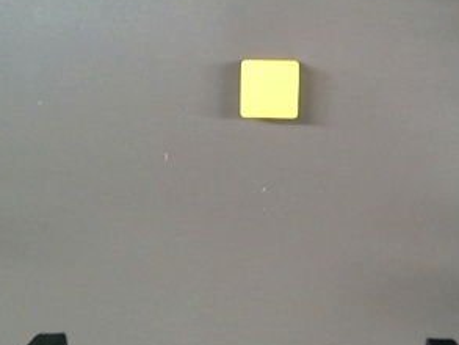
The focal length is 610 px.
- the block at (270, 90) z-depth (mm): 519
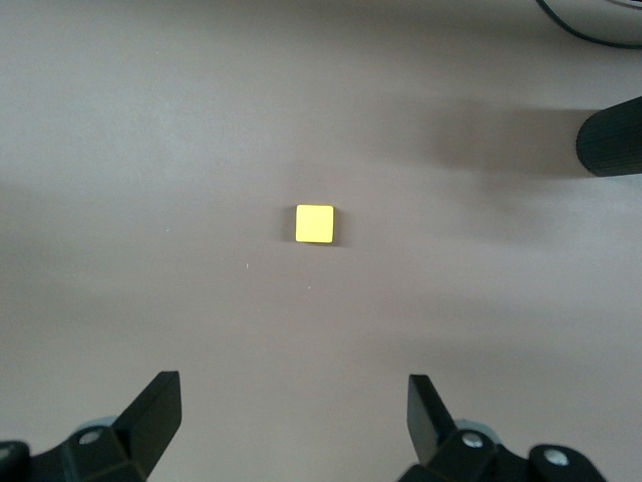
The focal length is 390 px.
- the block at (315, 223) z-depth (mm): 522
